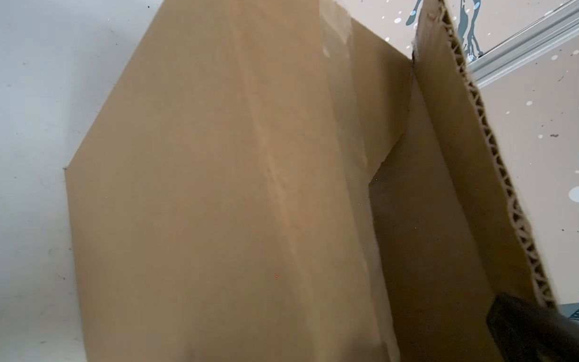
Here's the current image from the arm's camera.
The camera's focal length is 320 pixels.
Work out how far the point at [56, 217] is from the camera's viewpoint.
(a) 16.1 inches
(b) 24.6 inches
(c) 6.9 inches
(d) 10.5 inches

(c) 6.9 inches

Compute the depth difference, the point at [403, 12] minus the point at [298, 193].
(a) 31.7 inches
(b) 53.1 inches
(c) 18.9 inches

(c) 18.9 inches

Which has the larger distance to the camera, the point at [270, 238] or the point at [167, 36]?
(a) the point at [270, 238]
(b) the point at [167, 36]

(b) the point at [167, 36]

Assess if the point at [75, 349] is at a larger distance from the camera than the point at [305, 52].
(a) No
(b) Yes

(b) Yes

